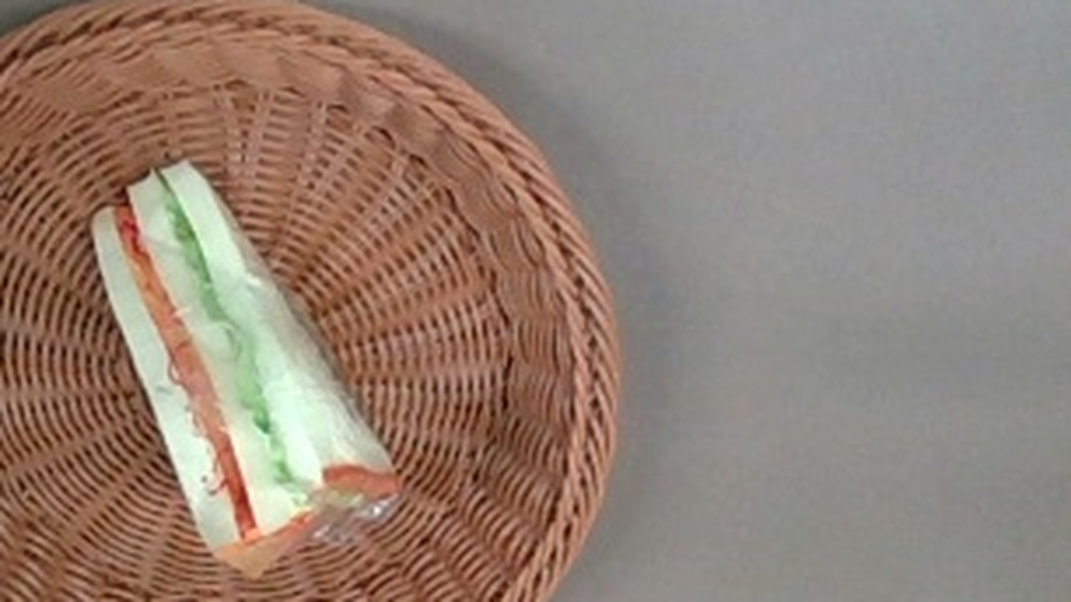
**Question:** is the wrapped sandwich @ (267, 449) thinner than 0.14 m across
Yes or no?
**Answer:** yes

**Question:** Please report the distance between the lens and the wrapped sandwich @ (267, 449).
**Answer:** ~0.434 m

